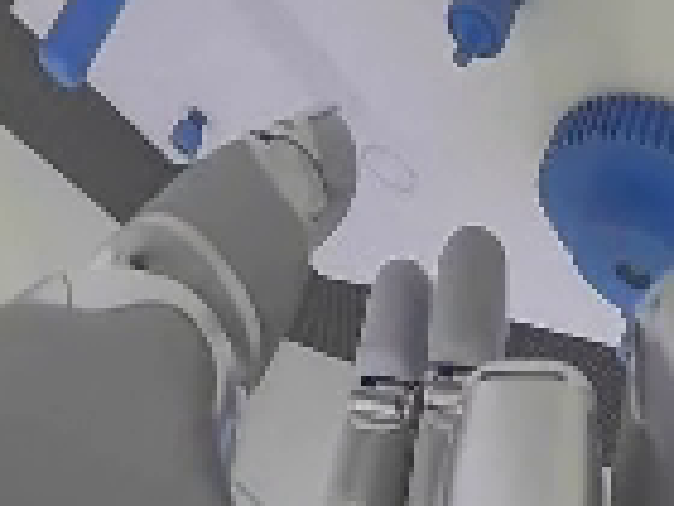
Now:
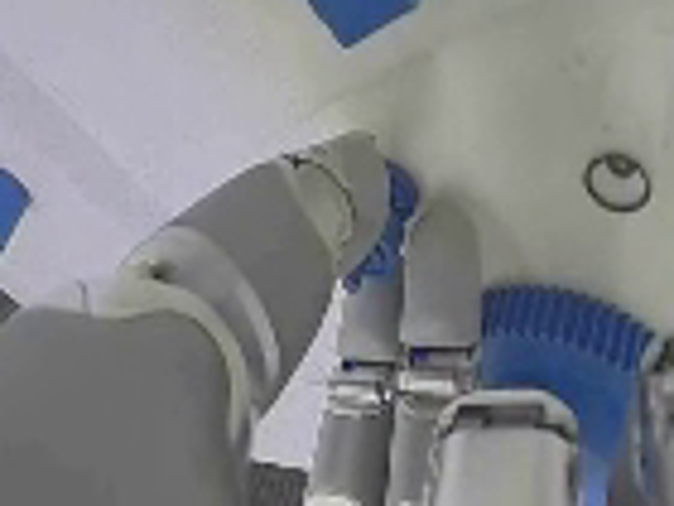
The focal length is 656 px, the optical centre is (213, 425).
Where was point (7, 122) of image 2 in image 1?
out of view
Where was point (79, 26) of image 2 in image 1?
out of view
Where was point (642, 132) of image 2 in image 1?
out of view
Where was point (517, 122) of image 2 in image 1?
out of view
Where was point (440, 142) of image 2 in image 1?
out of view
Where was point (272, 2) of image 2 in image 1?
out of view
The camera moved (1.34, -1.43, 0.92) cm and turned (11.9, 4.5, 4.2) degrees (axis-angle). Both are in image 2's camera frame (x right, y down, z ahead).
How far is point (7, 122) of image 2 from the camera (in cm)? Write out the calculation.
Match in image 1: out of view, so can't triangulate
Depth ~ 16.3 cm
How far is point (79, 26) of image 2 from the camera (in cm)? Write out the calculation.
Match in image 1: out of view, so can't triangulate
Depth ~ 13.0 cm
